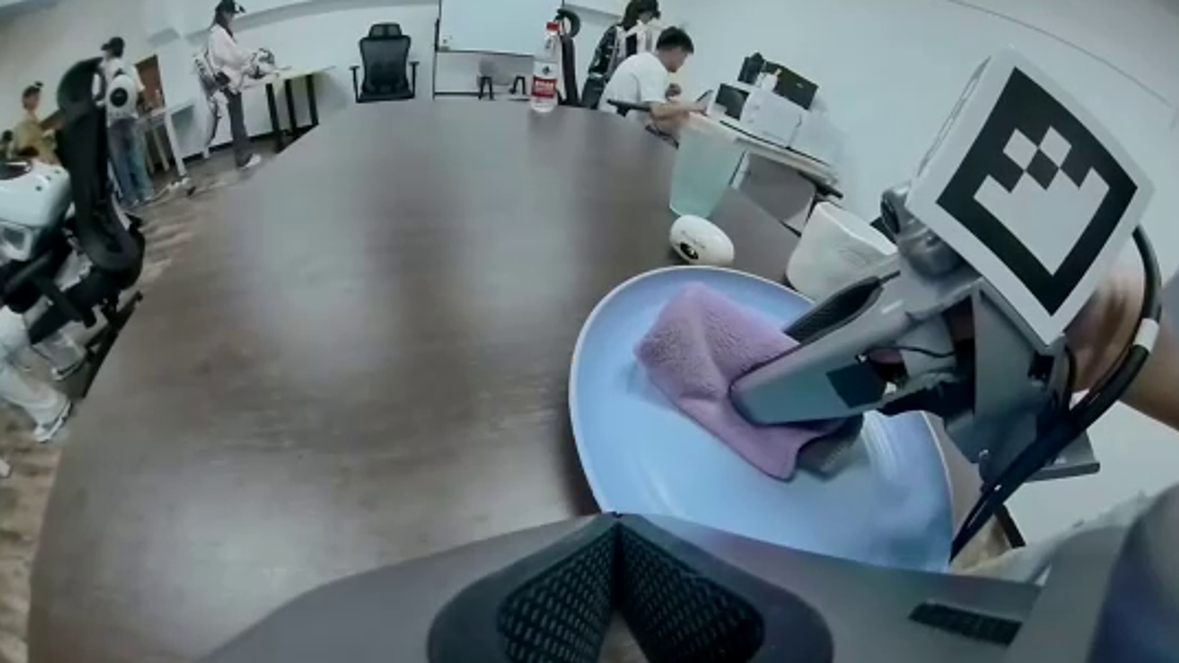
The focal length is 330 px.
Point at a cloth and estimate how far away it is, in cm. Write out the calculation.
Position in the image: (701, 352)
Edge pixels: (704, 427), (779, 329)
Apparent size = sqrt((779 - 704)^2 + (427 - 329)^2) = 123 px
Real size ≈ 6.8 cm
Depth = focal length * real size / apparent size = 330 * 6.8 / 123 = 18.2 cm
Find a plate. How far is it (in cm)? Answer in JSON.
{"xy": [644, 442], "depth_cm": 16.5}
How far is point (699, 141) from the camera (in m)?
0.34
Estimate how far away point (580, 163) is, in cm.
47.2
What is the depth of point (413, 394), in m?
0.17
